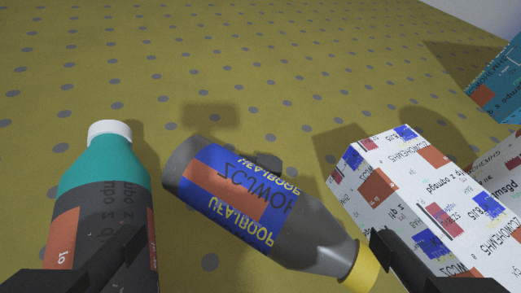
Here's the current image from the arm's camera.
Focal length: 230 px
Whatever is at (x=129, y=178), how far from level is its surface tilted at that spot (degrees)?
43 deg
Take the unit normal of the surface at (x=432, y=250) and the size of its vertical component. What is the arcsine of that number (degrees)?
0 deg
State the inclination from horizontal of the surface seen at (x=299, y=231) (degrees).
26 deg
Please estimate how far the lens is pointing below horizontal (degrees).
49 deg
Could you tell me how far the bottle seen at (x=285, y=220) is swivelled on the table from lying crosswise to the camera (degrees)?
30 deg
